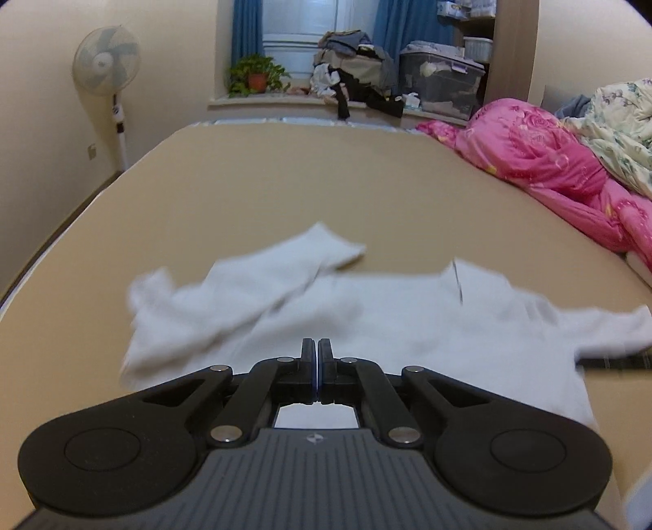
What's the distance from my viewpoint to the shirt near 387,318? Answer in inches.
13
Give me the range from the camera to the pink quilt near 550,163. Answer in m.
0.75
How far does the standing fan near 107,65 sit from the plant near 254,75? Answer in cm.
103
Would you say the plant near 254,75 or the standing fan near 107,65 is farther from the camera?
plant
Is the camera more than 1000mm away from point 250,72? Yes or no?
yes
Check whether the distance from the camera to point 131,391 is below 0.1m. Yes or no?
no
